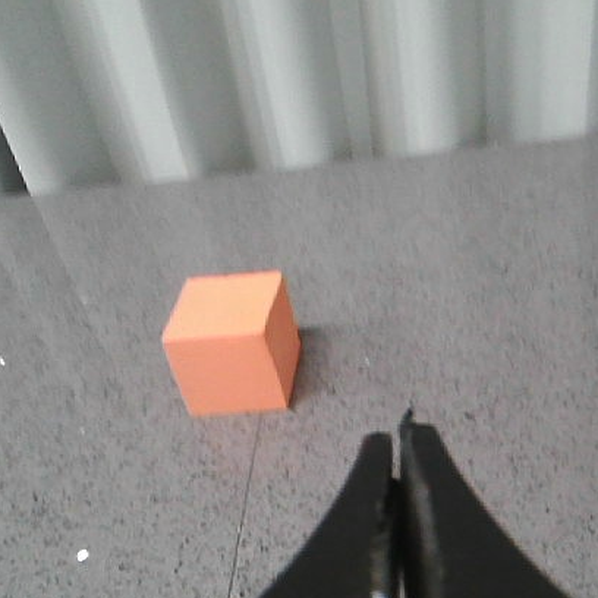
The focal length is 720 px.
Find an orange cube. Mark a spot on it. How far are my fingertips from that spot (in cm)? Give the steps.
Where the fingertips would meet: pixel (406, 483), depth ≈ 11.7 cm
Orange cube: pixel (232, 342), depth ≈ 40.4 cm
Ahead = object depth - fingertip depth = 40.4 - 11.7 = 28.7 cm
Right of the fingertips ≈ -9.0 cm
Down from the fingertips ≈ 0.0 cm
Distance = sqrt(ahead^2 + right^2 + down^2) = sqrt(28.7^2 + (-9.0)^2 + 0.0^2) = 30.1 cm
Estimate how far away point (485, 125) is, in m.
0.73
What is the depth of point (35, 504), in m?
0.40
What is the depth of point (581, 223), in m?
0.57
